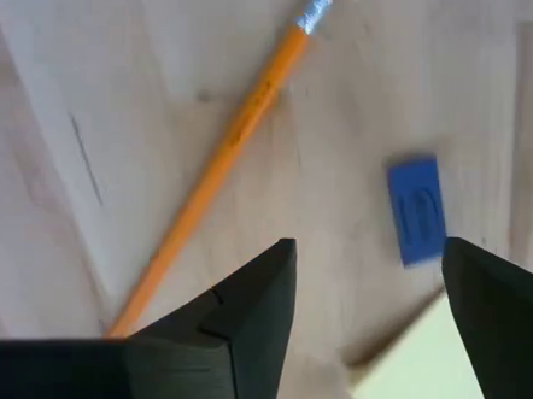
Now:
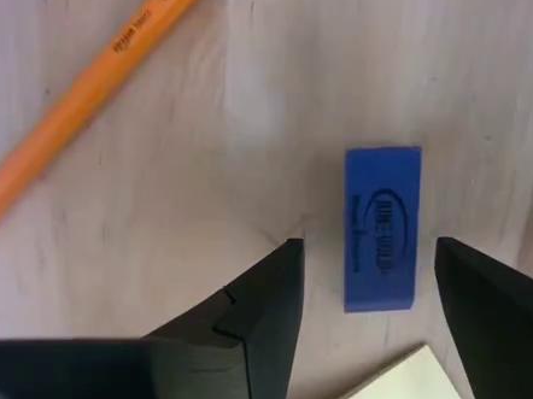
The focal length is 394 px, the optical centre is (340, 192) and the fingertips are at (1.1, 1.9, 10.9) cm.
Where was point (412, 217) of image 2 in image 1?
[438, 200]
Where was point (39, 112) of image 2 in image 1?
[182, 191]
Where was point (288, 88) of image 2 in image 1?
[340, 138]
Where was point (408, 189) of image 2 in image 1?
[432, 184]
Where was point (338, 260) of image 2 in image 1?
[393, 238]
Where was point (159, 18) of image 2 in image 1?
[256, 119]
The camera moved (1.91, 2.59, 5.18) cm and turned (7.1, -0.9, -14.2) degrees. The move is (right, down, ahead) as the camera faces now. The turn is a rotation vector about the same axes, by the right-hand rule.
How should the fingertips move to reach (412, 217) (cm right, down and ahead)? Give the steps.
In image 1: (438, 200)
Lens distortion: small
Corrected for the turn = (438, 200) rotated by (-7.1, 0.9, 14.2) degrees = (435, 274)
Parallax in y = 274 - 217 = 57 px
Pixels from centre = 274 - 192 = 82 px
Depth = (focal length · move down - pixels from centre · move ahead) / parallax = (394 · 2.59 - 82 · 5.18) / 57 = (1020.46 - 424.76) / 57 = 595.7 / 57 = 10.5 cm
Right of the camera = (x - centre x) · depth / focal length = (412 - 340) · 10.5 / 394 = 1.9 cm
Down from the camera = (y - centre y) · depth / focal length = (217 - 192) · 10.5 / 394 = 0.7 cm
Offset = (right, down, depth) - fingertips = (1.9, 0.7, 10.5) - (1.1, 1.9, 10.9) = (0.8, -1.2, -0.4) cm
If I closed now, would that point be between the fingertips? maybe
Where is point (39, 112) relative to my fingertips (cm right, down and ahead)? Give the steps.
In image 1: (182, 191)
Lens distortion: small
Corrected for the turn = (182, 191) rotated by (-7.1, 0.9, 14.2) degrees = (188, 201)
Parallax in x = 188 - 39 = 149 px
Pixels from centre = 188 - 340 = -152 px
Depth = (focal length · move right - pixels from centre · move ahead) / parallax = (394 · 1.91 - (-152) · 5.18) / 149 = (752.54 - (-787.36)) / 149 = 1539.9 / 149 = 10.3 cm
Right of the camera = (x - centre x) · depth / focal length = (39 - 340) · 10.3 / 394 = -7.9 cm
Down from the camera = (y - centre y) · depth / focal length = (112 - 192) · 10.3 / 394 = -2.1 cm
Offset = (right, down, depth) - fingertips = (-7.9, -2.1, 10.3) - (1.1, 1.9, 10.9) = (-9.0, -4.0, -0.6) cm
If I closed now, would that point be between the fingertips? no
